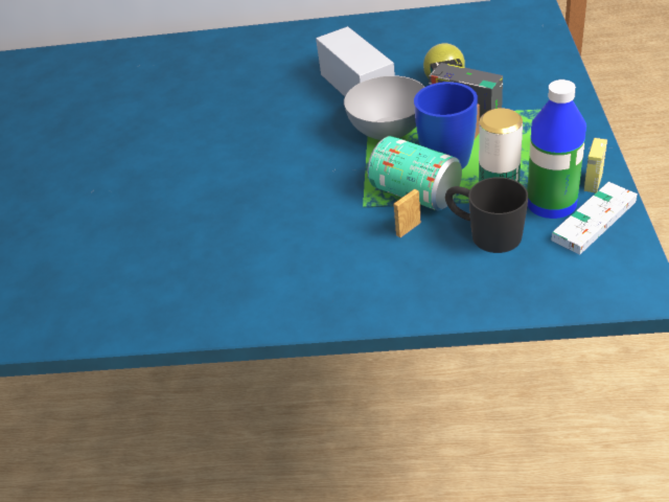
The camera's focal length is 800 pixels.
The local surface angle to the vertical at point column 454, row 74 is 89 degrees.
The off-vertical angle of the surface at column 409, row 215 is 0 degrees.
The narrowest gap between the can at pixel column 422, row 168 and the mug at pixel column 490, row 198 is 0.8 centimetres.
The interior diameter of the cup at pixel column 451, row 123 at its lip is 7.7 centimetres.
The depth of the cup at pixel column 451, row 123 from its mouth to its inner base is 10.1 centimetres.
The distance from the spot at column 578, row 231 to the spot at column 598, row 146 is 12.9 centimetres.
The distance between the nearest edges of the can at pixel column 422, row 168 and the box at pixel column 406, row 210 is 0.8 centimetres.
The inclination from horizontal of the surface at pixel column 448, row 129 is 88 degrees.
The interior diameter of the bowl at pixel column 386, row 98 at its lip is 12.3 centimetres.
